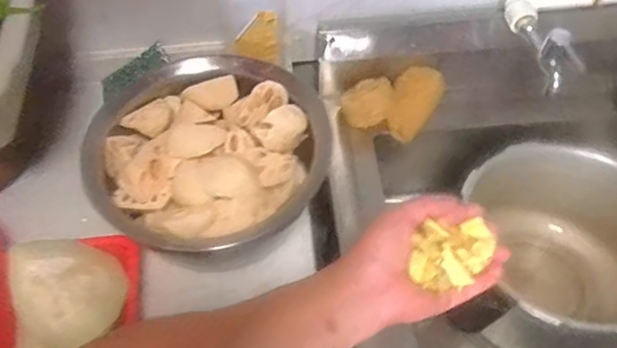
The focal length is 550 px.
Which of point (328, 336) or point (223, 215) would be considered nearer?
point (328, 336)

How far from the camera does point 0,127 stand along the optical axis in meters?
0.61

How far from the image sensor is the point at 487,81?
0.97 meters

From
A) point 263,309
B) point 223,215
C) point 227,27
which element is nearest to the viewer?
point 263,309

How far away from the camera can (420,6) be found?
3.024 ft

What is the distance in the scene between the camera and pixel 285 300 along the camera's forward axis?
0.43 metres

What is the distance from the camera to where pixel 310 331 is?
42.1 centimetres

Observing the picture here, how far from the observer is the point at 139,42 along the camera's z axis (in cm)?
108.7

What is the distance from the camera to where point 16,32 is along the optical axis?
21.83 inches

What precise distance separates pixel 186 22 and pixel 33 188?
520 millimetres

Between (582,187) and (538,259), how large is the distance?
14.9cm

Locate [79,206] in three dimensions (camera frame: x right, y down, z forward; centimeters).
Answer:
(-33.5, 4.8, 77.1)

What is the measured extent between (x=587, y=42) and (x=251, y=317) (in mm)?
770

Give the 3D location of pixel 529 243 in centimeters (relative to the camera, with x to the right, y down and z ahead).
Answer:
(36.8, 11.7, 96.9)

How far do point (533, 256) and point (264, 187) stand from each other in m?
0.55

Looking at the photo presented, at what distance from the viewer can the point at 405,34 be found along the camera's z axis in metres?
0.94

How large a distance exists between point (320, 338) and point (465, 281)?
0.504ft

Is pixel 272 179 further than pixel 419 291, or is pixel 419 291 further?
pixel 272 179

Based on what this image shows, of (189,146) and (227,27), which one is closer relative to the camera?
(189,146)

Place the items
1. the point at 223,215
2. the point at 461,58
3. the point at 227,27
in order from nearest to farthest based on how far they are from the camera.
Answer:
the point at 223,215, the point at 227,27, the point at 461,58

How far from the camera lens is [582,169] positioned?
0.88 m

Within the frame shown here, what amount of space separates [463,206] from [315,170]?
19.0 centimetres

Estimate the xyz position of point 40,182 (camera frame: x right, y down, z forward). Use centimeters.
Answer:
(-38.8, 1.2, 75.9)
